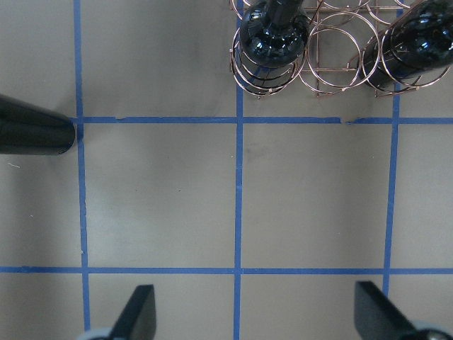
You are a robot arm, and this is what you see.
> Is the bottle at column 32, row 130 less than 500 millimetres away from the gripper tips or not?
Yes
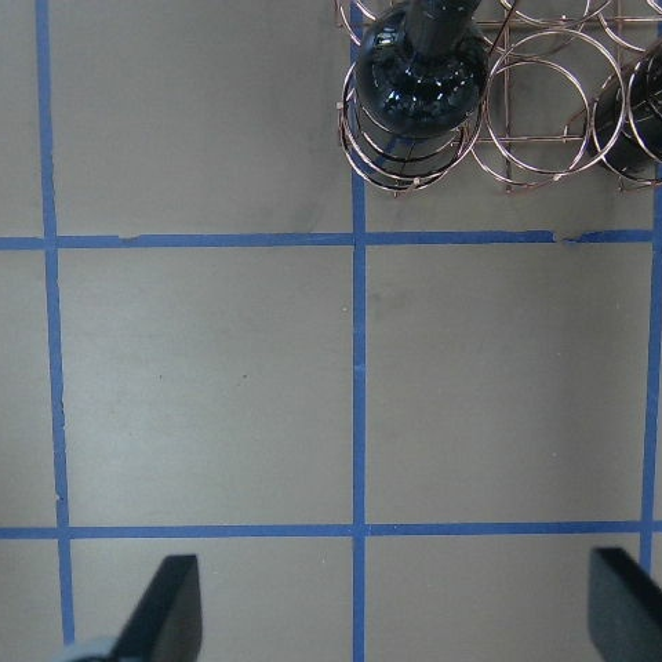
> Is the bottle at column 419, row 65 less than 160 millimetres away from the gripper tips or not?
No
